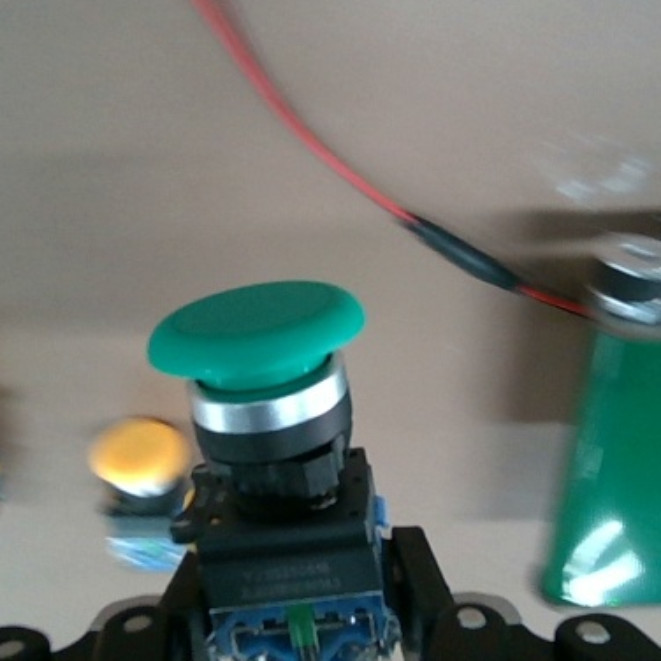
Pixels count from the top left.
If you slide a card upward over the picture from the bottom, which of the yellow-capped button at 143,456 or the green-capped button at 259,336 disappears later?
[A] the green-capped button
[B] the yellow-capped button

A

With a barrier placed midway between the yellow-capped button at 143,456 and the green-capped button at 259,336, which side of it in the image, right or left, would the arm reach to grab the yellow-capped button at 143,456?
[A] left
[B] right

A

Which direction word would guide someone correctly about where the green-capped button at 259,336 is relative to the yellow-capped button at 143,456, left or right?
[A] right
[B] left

A

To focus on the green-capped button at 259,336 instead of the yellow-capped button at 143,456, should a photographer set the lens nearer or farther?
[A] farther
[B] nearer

B

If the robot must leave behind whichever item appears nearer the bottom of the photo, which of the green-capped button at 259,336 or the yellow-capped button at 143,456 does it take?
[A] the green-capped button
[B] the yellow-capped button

A

